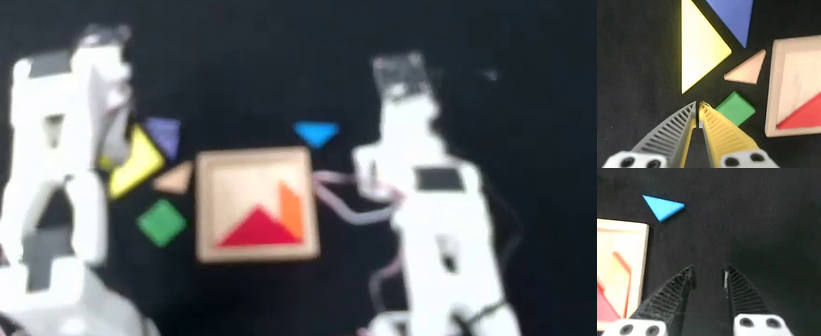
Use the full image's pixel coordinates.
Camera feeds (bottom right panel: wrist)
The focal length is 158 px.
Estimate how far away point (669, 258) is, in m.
0.188
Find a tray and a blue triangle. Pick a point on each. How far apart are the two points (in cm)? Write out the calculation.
Tray: pixel (642, 266), depth: about 18.3 cm
Blue triangle: pixel (663, 206), depth: about 18.3 cm
Gap in the image plane: about 7.3 cm
Depth gap = 18.3 - 18.3 = 0.0 cm
Straight-line distance = sqrt(gap in the image plane^2 + depth gap^2) = sqrt(7.3^2 + 0.0^2) = 7.3 cm
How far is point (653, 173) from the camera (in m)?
0.194
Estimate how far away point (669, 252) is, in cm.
18.9
